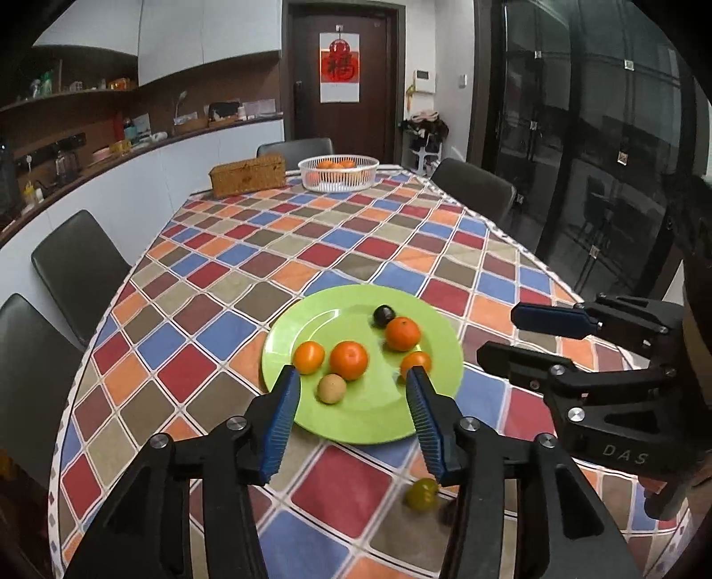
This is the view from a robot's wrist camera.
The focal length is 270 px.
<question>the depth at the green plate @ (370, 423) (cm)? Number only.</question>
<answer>23.0</answer>
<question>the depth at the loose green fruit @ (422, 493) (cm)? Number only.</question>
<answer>17.1</answer>
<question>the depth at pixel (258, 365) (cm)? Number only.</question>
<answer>29.6</answer>
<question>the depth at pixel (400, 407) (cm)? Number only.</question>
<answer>24.7</answer>
